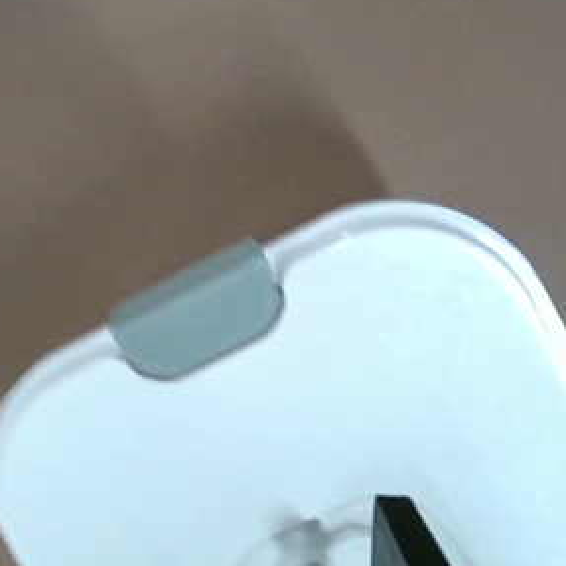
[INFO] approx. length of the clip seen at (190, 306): 6 cm
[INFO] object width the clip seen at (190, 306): 4 cm
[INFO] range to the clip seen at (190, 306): 28 cm
